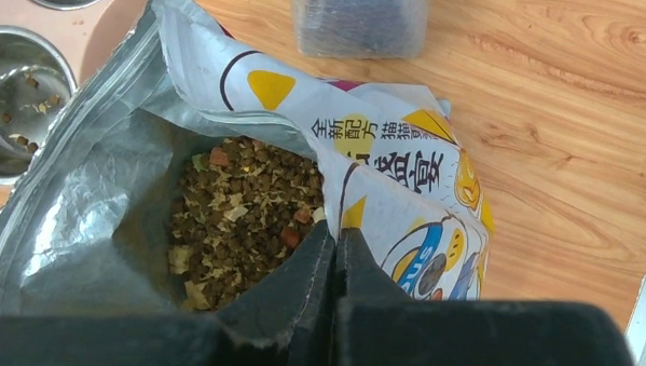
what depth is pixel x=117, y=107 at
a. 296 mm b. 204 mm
b
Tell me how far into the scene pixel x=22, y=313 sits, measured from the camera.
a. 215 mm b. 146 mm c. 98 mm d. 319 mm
a
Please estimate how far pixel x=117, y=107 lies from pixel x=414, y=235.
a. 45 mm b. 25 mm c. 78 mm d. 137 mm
d
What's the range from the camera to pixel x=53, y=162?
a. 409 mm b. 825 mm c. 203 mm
c
